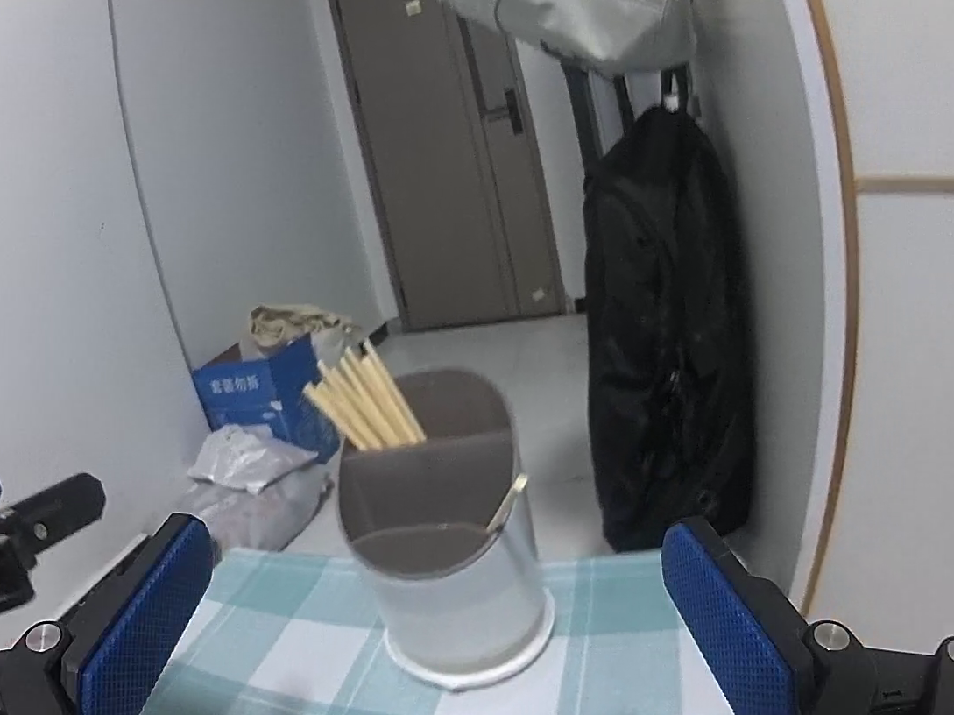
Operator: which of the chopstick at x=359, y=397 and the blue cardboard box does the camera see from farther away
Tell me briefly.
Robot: The blue cardboard box is the farther one.
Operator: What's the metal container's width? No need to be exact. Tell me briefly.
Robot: 100 millimeters
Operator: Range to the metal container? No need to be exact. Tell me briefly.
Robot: The camera is 268 millimeters from the metal container.
